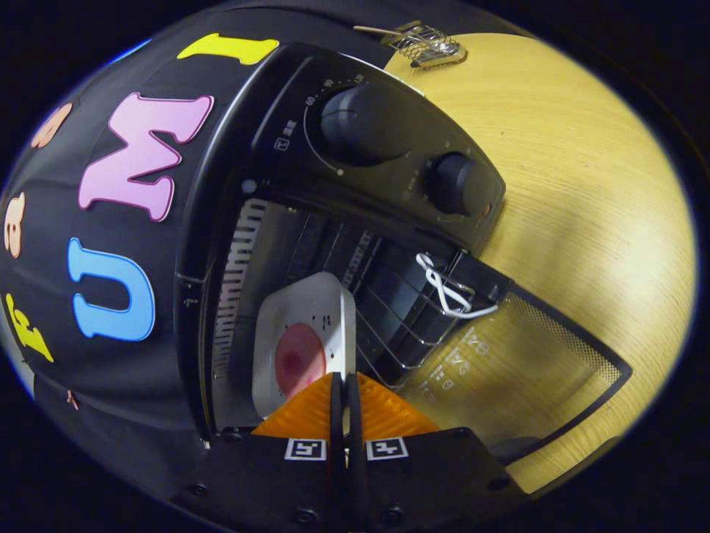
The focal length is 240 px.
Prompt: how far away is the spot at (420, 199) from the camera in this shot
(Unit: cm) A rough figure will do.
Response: 11

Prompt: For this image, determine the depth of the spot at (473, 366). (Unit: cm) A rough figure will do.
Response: 16

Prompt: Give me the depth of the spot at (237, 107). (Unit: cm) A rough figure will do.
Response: 6

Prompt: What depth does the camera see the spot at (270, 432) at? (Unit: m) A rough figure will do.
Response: 0.07

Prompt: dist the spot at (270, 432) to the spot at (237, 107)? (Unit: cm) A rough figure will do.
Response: 14

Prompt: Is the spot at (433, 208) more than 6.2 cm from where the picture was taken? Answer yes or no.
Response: yes

